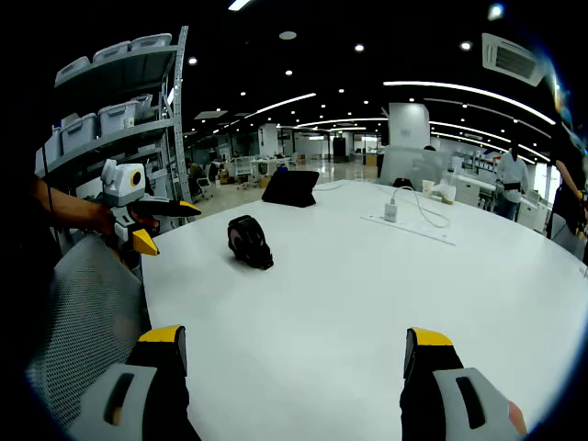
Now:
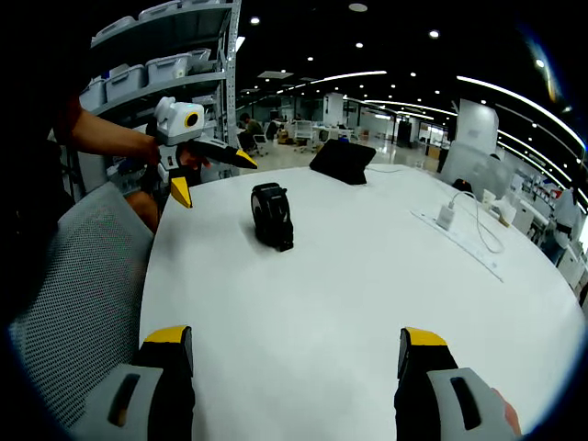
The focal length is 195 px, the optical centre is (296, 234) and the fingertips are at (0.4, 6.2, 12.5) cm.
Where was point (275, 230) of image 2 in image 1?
[255, 253]
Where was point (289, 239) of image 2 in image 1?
[269, 258]
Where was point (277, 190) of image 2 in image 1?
[250, 220]
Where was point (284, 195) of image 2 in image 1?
[257, 223]
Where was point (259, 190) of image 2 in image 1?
[236, 223]
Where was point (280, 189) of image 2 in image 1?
[253, 219]
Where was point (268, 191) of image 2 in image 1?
[244, 222]
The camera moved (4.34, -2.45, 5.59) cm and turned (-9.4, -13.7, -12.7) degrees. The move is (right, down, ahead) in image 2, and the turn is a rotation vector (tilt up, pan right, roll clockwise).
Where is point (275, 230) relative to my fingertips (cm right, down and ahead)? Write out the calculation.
Same point in image 1: (255, 253)
Lens distortion: small
Corrected for the turn = (255, 253) rotated by (9.4, 13.7, 12.7) degrees = (302, 217)
Disparity in x = 302 - 275 = 27 px
Pixels from centre = 302 - 296 = 6 px
Depth = (focal length * move right - pixels from centre * move ahead) / disparity = (195 * 4.34 - 6 * 5.59) / 27 = (846.3 - 33.54) / 27 = 812.76 / 27 = 30.1 cm
Right of the camera = (x - centre x) * depth / focal length = (275 - 296) * 30.1 / 195 = -3.2 cm
Down from the camera = (y - centre y) * depth / focal length = (230 - 234) * 30.1 / 195 = -0.6 cm
From the fingertips = (right, down, depth) - fingertips = (-3.2, -0.6, 30.1) - (0.4, 6.2, 12.5) = (-3.6, -6.8, 17.6) cm
If I closed now, would that point be between the fingertips? no
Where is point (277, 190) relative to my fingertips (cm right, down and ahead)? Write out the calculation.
Same point in image 1: (250, 220)
Lens distortion: small
Corrected for the turn = (250, 220) rotated by (9.4, 13.7, 12.7) degrees = (304, 183)
Disparity in x = 304 - 277 = 27 px
Pixels from centre = 304 - 296 = 8 px
Depth = (focal length * move right - pixels from centre * move ahead) / disparity = (195 * 4.34 - 8 * 5.59) / 27 = (846.3 - 44.72) / 27 = 801.58 / 27 = 29.7 cm
Right of the camera = (x - centre x) * depth / focal length = (277 - 296) * 29.7 / 195 = -2.9 cm
Down from the camera = (y - centre y) * depth / focal length = (190 - 234) * 29.7 / 195 = -6.7 cm
From the fingertips = (right, down, depth) - fingertips = (-2.9, -6.7, 29.7) - (0.4, 6.2, 12.5) = (-3.3, -12.9, 17.2) cm
If I closed now, would that point be between the fingertips? no
